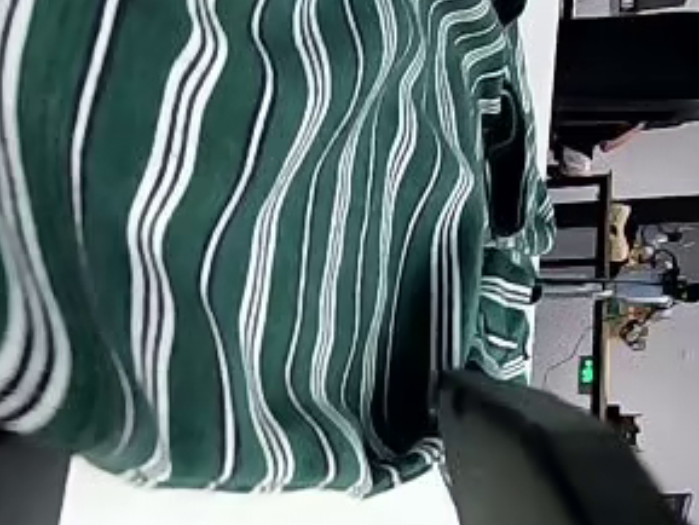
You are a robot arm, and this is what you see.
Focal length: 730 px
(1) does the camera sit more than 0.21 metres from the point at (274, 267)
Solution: No
